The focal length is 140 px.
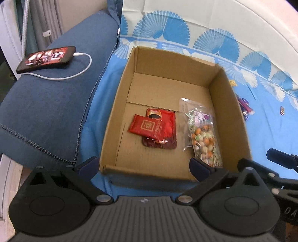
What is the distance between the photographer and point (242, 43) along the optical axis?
49.5 centimetres

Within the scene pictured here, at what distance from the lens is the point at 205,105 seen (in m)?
0.395

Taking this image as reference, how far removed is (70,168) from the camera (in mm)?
90

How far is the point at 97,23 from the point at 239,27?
2.150ft

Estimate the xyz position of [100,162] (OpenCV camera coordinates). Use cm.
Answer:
(-6.1, 5.3, 17.8)

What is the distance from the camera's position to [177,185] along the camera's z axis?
0.223 m

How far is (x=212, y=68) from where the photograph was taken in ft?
1.210

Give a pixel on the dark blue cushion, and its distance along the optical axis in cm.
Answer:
(46, 111), 20.8 cm

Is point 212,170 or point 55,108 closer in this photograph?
point 212,170

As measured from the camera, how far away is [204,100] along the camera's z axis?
1.334 feet

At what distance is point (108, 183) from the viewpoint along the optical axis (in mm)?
279

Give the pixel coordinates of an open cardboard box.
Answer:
[119,104]

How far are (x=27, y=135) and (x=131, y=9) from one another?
60.2cm

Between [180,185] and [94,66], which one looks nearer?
[180,185]

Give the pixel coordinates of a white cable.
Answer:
(90, 62)

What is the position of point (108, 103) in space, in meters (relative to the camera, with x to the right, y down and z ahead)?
(-0.107, -0.062, 0.391)

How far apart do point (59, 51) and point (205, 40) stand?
62.1 cm

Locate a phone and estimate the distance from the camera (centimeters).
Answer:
(46, 58), 23.5 centimeters

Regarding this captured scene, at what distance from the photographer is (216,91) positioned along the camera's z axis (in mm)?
387

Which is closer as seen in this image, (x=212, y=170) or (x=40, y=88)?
(x=212, y=170)

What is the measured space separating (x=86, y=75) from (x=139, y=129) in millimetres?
186
